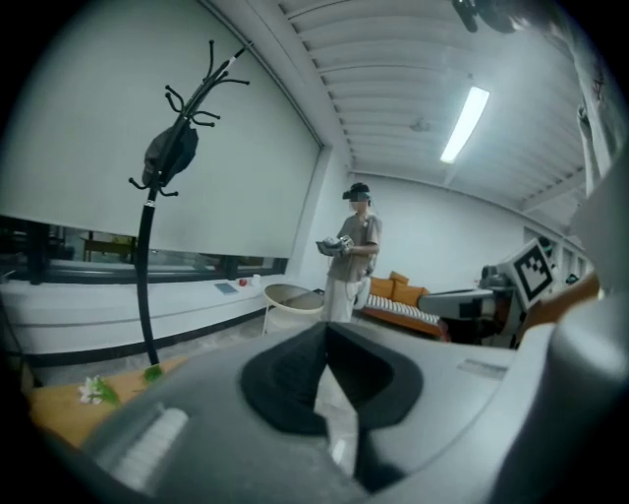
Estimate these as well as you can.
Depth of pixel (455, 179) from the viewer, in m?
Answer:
It's 2.15 m away.
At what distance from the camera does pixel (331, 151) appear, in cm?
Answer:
Roughly 214 cm from the viewpoint.
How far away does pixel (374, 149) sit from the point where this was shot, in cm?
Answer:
I'd estimate 233 cm.
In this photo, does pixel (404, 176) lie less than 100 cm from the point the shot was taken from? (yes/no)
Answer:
No.
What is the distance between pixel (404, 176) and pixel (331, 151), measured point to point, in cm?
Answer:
About 151 cm apart.
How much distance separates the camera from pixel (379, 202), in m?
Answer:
2.83 m from the camera.
